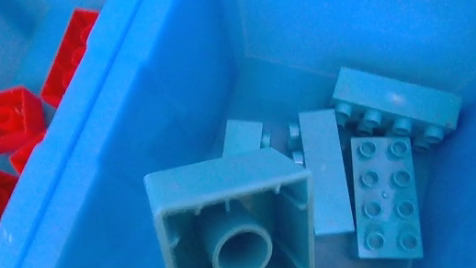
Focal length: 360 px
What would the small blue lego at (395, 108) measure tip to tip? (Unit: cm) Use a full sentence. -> The real-world length of the small blue lego at (395, 108) comes to approximately 6.3 cm.
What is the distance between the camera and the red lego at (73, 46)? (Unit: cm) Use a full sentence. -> Looking through the camera, the red lego at (73, 46) is about 22.3 cm away.
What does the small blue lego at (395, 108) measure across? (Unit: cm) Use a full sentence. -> The span of the small blue lego at (395, 108) from edge to edge is 2.8 cm.
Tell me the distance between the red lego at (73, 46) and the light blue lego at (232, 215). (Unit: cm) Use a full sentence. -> The distance of the red lego at (73, 46) from the light blue lego at (232, 215) is about 19.6 cm.
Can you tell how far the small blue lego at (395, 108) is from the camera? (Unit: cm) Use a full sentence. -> The camera is separated from the small blue lego at (395, 108) by 18.4 cm.
